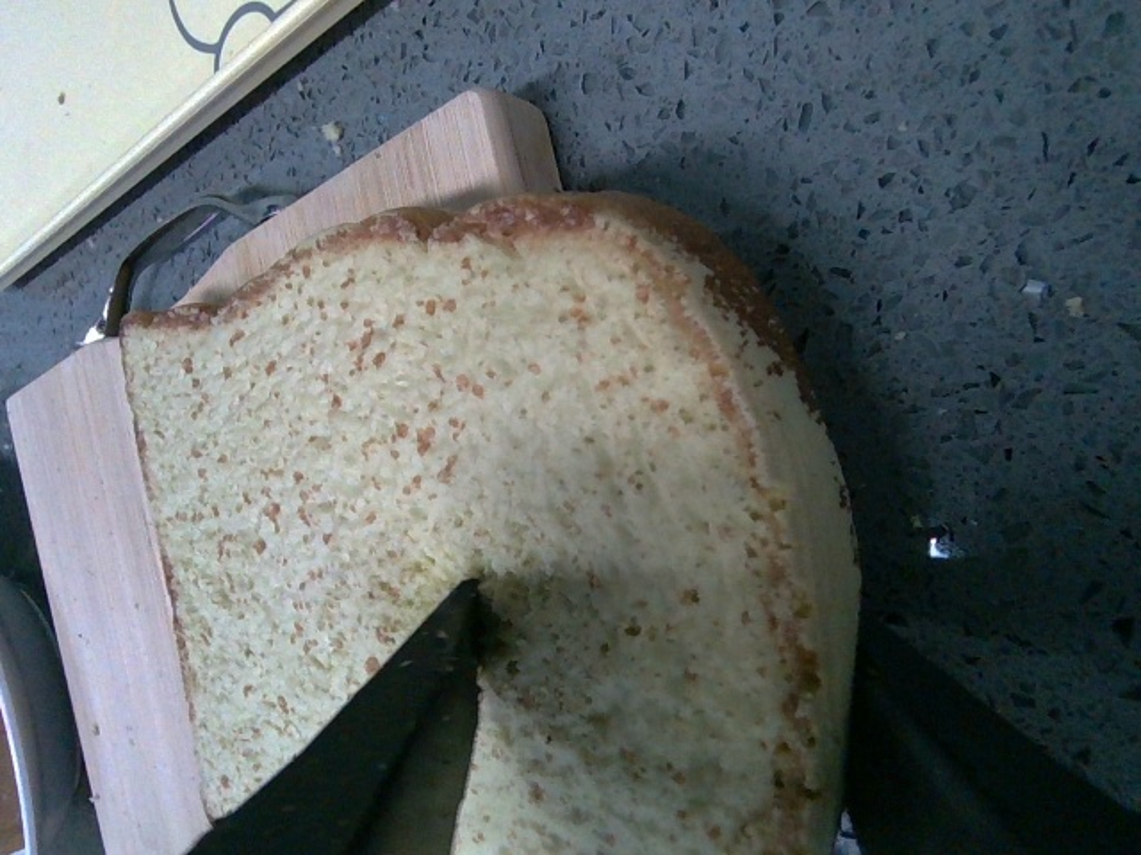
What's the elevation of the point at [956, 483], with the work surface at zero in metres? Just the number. 0.000
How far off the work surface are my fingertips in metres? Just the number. 0.018
